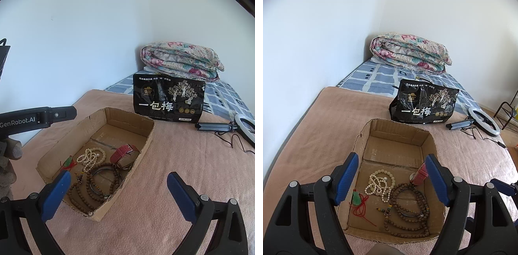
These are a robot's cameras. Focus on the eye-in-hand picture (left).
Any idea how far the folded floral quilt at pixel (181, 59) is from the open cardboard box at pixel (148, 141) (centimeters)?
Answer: My estimate is 93.5 cm.
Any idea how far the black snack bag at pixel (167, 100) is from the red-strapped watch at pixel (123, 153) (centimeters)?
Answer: My estimate is 24.1 cm.
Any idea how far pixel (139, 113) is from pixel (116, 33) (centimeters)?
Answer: My estimate is 64.3 cm.
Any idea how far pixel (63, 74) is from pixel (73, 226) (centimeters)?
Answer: My estimate is 53.3 cm.
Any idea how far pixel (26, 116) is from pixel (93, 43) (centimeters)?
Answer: My estimate is 62.7 cm.
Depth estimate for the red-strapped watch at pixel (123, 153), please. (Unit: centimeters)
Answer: About 22.5 cm from the camera.
